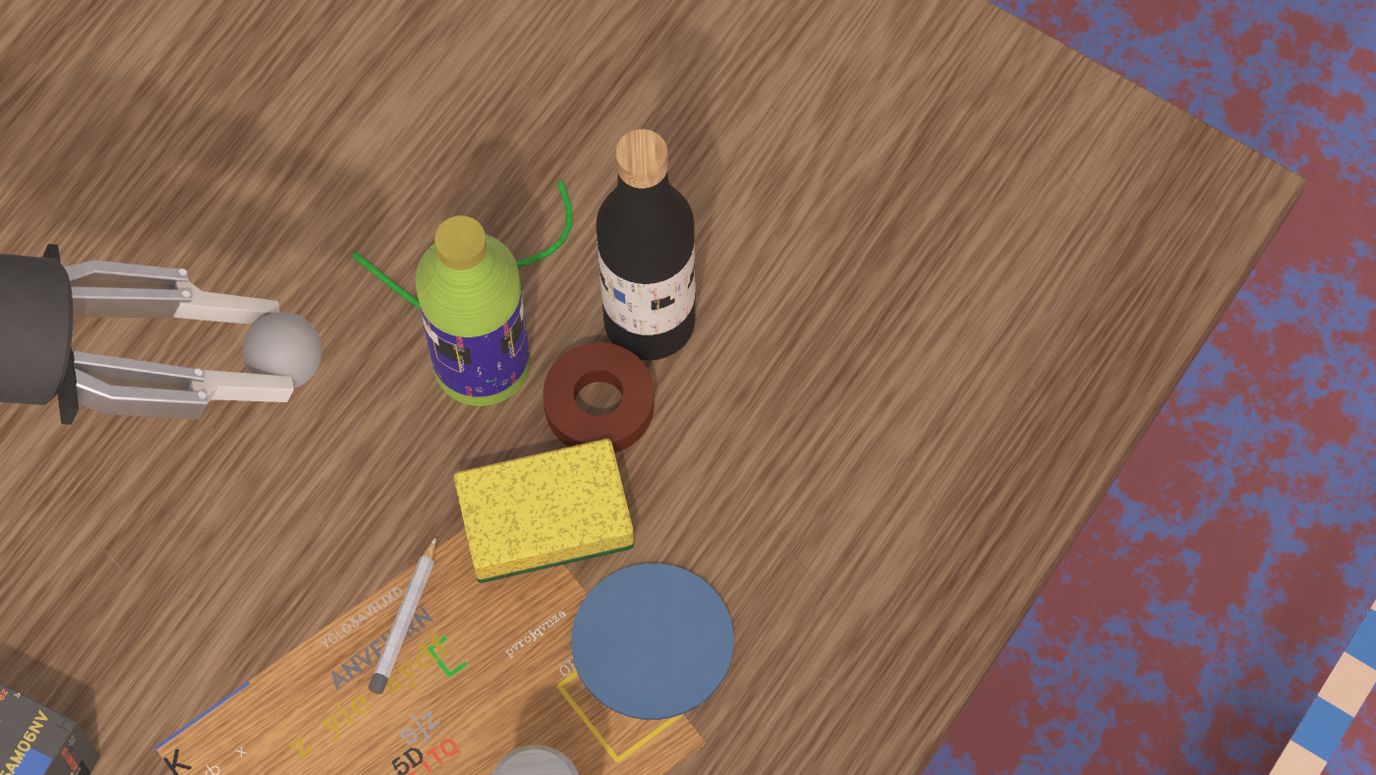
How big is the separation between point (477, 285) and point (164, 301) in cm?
24.5

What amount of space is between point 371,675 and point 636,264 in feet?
1.00

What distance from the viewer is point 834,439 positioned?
6.277 ft

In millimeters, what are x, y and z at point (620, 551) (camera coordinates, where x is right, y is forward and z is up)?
(-42, 1881, -103)

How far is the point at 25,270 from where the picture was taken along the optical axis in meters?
1.54

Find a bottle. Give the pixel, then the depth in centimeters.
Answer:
[646,253], 180.1 centimeters

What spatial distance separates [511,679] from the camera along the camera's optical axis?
185.0cm

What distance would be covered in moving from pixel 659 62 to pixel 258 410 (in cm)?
36.3

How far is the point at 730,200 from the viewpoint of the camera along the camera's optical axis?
198.2 centimetres

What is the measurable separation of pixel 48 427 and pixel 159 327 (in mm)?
97

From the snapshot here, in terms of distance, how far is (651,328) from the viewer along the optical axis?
1891mm

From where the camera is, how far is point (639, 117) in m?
2.01

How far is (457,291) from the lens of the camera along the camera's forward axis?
5.886 feet

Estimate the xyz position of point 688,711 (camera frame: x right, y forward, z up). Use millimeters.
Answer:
(0, 1840, -200)

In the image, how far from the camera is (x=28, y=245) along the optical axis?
1973 millimetres

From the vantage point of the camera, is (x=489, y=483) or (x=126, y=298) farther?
(x=489, y=483)

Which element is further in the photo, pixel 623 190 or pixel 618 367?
pixel 618 367

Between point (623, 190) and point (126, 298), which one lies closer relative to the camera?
point (126, 298)
